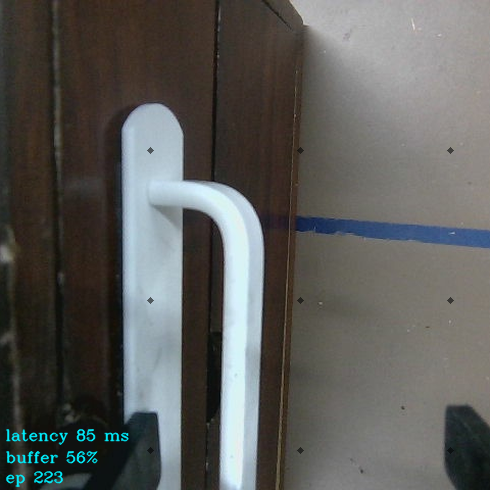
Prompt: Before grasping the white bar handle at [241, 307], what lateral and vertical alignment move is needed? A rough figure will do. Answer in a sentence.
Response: The planar move that aligns the end effector with the white bar handle at [241, 307] is 2 centimetres left and 4 centimetres up.

